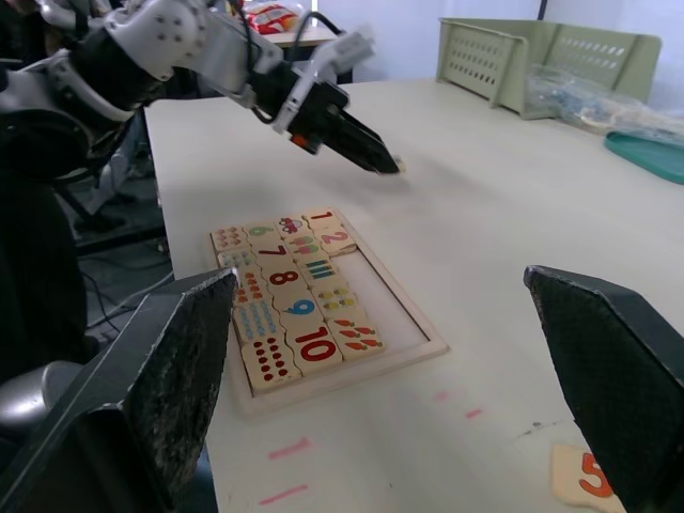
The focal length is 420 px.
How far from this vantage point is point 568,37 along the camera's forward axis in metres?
0.787

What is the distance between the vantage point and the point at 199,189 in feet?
1.449

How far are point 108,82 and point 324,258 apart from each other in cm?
22.3

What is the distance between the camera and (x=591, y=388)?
7.4 cm

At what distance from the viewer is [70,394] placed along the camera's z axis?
56 mm

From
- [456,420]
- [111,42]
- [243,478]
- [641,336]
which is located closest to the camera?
[641,336]

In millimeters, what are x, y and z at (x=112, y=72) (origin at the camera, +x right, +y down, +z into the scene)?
(-180, -142, 320)

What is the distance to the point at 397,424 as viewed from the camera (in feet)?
0.709

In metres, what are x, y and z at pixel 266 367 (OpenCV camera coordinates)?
(-0.044, 0.068, 0.243)

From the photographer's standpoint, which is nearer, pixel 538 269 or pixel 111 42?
pixel 538 269

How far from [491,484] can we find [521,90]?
0.604 metres

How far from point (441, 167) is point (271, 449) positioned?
0.378 meters

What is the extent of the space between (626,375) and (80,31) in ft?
1.479

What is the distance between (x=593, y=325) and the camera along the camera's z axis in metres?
0.073

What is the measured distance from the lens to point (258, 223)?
0.374 meters

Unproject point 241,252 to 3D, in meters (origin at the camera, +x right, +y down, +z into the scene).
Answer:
(-0.082, 0.001, 0.338)

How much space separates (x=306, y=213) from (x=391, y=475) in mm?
245

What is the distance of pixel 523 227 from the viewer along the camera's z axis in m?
0.378

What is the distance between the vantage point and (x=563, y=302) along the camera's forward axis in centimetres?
8.3

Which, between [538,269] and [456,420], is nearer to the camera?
[538,269]

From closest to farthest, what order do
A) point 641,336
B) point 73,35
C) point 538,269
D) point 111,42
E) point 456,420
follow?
point 641,336
point 538,269
point 456,420
point 111,42
point 73,35

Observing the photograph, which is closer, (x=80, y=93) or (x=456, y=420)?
(x=456, y=420)

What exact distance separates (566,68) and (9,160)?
0.896 m
